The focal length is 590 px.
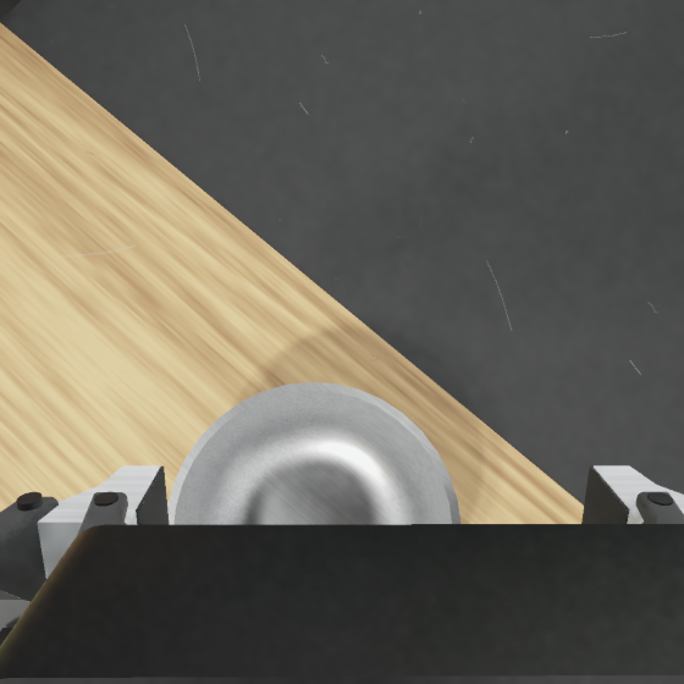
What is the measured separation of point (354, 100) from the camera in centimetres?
26.6

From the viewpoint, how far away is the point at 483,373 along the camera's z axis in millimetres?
240

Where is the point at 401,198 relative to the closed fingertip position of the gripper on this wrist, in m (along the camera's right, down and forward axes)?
(0.017, -0.098, 0.117)

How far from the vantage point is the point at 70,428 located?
24.3cm

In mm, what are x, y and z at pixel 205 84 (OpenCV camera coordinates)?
(-62, -117, 271)

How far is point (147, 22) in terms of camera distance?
0.917 feet

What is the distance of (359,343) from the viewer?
0.800 feet

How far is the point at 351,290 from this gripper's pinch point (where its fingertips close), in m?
0.124

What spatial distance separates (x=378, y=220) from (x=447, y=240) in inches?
1.21

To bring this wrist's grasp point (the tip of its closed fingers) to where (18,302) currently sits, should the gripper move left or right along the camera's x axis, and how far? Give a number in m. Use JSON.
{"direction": "left", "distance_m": 0.146}

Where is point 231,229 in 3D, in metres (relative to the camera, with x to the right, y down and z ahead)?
(-0.048, -0.049, 0.256)

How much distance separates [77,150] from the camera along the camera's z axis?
0.267m

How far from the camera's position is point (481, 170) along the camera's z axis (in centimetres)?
25.7

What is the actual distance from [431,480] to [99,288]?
0.159 m

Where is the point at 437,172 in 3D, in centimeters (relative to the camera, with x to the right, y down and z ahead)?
(4.2, -7.3, 25.8)

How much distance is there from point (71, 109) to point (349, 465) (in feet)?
0.669

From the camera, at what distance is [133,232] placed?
0.258 metres

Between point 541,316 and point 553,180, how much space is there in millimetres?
61

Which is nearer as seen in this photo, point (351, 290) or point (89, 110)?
point (351, 290)

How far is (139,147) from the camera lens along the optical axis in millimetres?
266

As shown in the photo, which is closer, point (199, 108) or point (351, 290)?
point (351, 290)

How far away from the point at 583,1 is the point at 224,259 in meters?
0.200

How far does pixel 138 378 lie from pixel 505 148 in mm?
184
